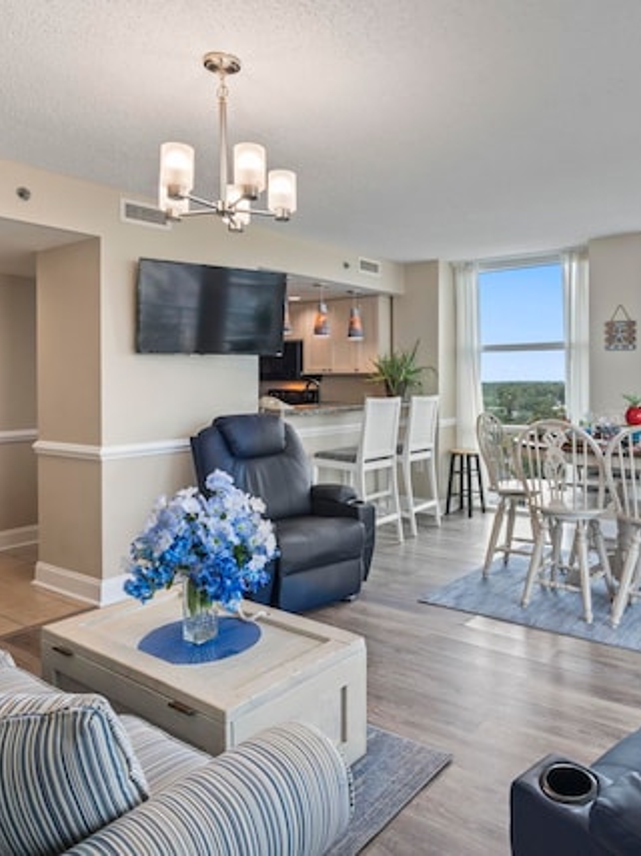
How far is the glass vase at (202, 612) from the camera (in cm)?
217.4
